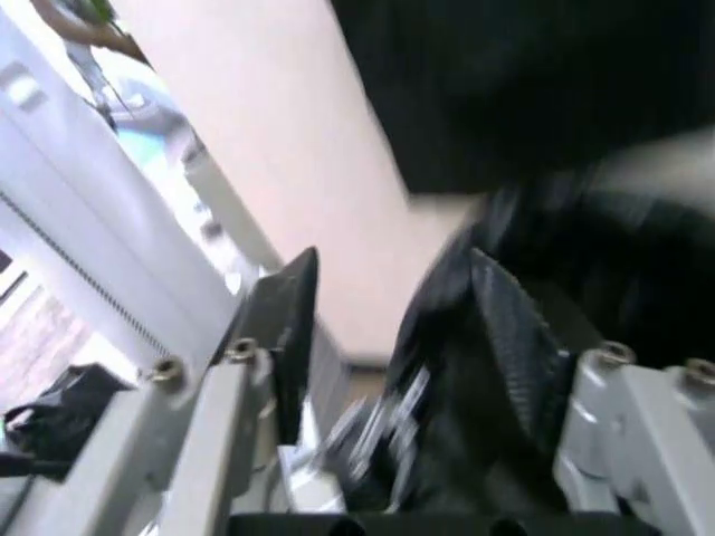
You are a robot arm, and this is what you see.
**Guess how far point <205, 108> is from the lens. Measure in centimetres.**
About 61.5 cm

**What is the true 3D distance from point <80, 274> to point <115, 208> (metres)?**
About 0.169 m

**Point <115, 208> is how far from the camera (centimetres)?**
About 107.1 cm

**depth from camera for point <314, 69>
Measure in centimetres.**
About 48.5 cm

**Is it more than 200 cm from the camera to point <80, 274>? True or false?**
False

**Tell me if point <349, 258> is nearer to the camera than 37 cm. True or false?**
False

